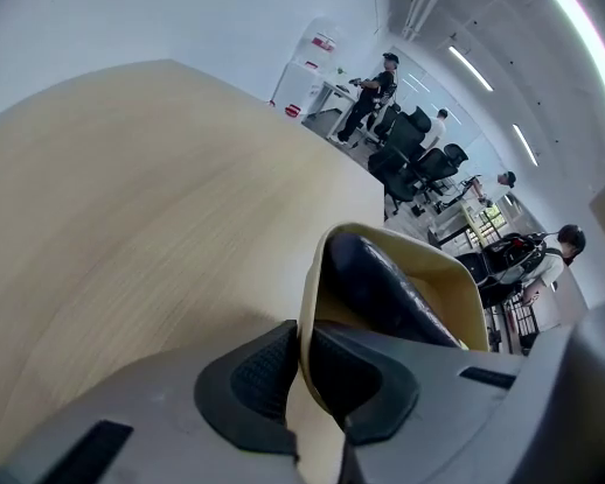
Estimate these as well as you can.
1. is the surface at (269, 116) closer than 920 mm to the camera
yes
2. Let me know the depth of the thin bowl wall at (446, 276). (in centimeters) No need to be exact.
15 cm or so.
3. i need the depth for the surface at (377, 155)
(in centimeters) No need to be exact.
Somewhere near 154 cm.
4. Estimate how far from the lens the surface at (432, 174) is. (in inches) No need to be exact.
The depth is 64 in.
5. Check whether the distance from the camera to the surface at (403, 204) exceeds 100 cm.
yes
